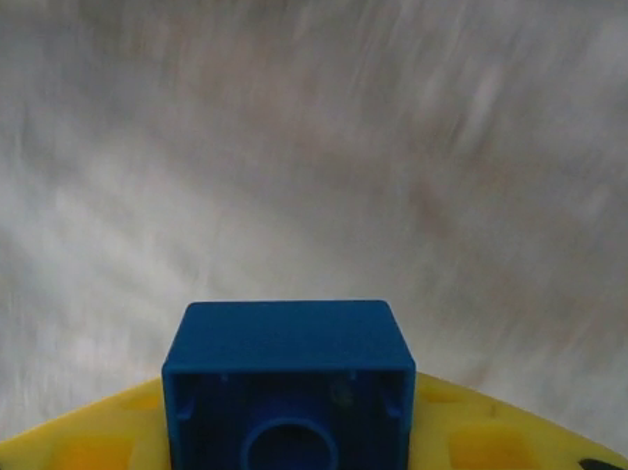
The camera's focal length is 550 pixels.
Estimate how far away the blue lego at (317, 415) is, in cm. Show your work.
True size: about 3.1 cm
Endpoints: (166, 415), (411, 415)
Size in the image = 411 - 166 = 245 px
Depth = focal length * true size / size in the image = 550 * 3.1 / 245 = 7.0 cm
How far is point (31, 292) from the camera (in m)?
0.156
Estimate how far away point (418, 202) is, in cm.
13.5
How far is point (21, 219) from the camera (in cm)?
15.6
